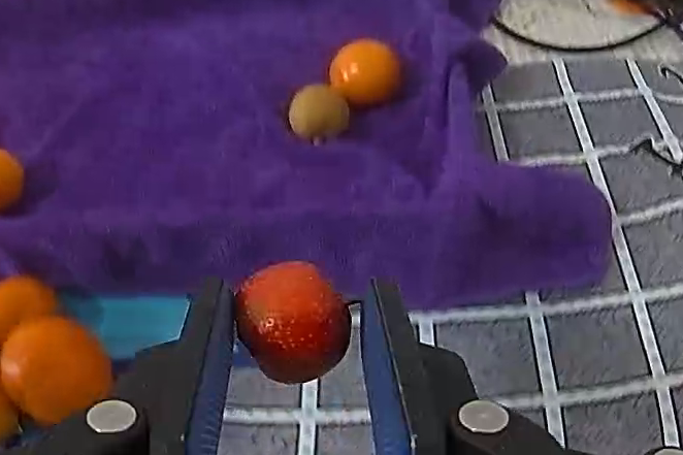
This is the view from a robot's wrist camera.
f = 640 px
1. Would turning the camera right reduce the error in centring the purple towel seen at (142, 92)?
No
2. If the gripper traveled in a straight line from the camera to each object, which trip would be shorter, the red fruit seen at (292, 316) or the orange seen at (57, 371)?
The red fruit
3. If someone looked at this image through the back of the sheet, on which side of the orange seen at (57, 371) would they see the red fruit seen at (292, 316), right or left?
Left
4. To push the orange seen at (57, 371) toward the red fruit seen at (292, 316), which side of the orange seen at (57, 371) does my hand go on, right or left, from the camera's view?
Left
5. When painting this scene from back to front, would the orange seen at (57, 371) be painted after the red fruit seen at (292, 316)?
No
